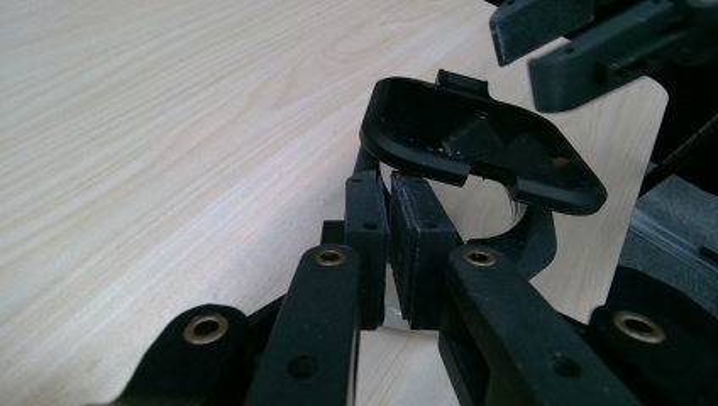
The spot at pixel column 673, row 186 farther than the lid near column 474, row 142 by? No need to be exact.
Approx. 43 inches.
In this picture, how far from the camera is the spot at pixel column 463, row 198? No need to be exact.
Approx. 9 inches.
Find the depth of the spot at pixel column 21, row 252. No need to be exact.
Approx. 7 inches.
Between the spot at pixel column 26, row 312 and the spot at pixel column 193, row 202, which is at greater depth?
The spot at pixel column 193, row 202.
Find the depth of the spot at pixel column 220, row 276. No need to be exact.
Approx. 7 inches.
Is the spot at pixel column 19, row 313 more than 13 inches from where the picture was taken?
No.
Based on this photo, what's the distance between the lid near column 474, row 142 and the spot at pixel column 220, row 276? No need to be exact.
Approx. 5 inches.
